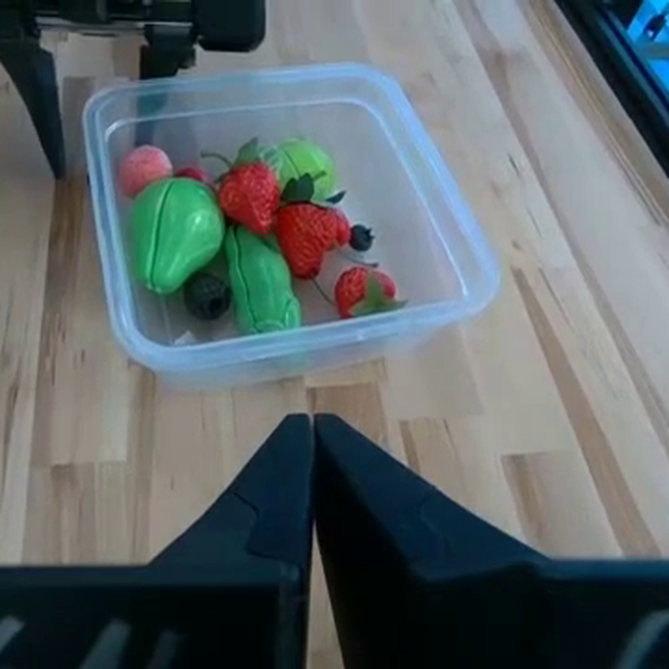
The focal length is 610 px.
Input: Placing cropped thumbnails of the tupperware located at 337,104 and the toy produce located at 177,222 side by side in their original left-to-right order, which would be at the right end, the toy produce located at 177,222 or the tupperware located at 337,104?
Output: the tupperware
Input: To get the toy produce located at 177,222 sliding toward the tupperware located at 337,104, which side of it do I hit, left or right, camera view?
Output: left
Input: To describe the tupperware located at 337,104 compared to the dark berry located at 205,288 in real life, which word is inaccurate, smaller or bigger?
Output: smaller
Input: Scanning the photo from top to bottom, which of the tupperware located at 337,104 or the dark berry located at 205,288 would you reach first?
Output: the tupperware
